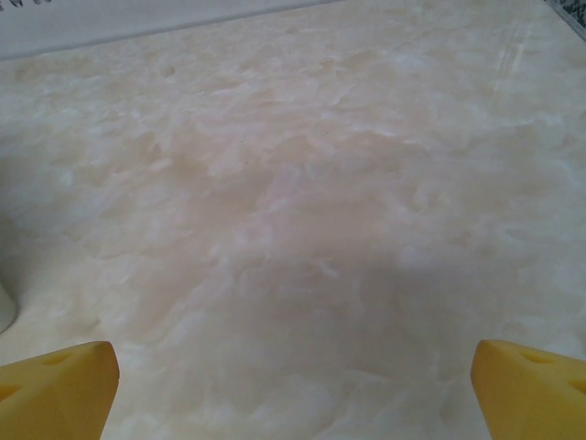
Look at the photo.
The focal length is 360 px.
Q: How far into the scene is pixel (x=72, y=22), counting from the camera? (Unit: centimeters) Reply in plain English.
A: That's 43.4 centimetres.
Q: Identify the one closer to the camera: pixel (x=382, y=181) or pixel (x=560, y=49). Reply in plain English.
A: Pixel (x=382, y=181) is closer.
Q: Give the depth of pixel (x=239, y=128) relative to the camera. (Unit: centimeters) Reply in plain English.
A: Maybe 29.7 centimetres.
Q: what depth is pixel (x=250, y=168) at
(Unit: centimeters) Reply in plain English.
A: I'd estimate 27.0 centimetres.
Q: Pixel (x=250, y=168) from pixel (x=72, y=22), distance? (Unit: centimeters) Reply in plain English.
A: They're about 35.2 centimetres apart.
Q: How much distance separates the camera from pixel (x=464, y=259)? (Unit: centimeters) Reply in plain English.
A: Estimated at 20.7 centimetres.
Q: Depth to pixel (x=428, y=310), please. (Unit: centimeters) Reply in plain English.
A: Estimated at 19.3 centimetres.
